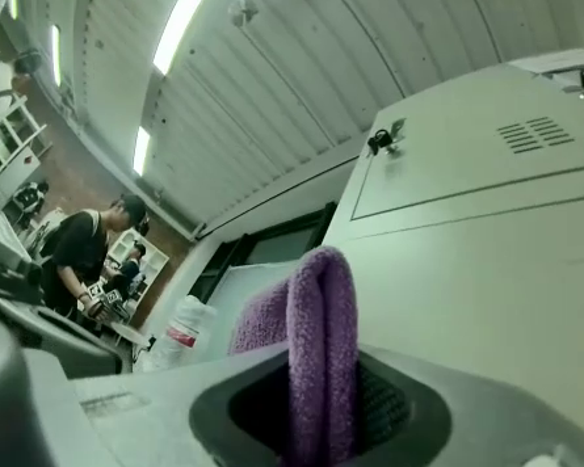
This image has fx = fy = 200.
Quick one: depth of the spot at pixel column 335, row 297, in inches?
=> 3.3in.
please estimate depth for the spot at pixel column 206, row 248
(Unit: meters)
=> The spot at pixel column 206, row 248 sits about 3.822m away.
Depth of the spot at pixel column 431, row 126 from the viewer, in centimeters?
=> Roughly 23.4cm from the viewpoint.
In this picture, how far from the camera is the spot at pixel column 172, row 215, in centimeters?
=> 415.0cm, roughly.
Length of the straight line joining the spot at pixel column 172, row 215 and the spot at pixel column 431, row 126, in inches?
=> It's about 190.4in.
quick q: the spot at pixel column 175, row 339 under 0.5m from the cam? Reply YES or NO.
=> NO.
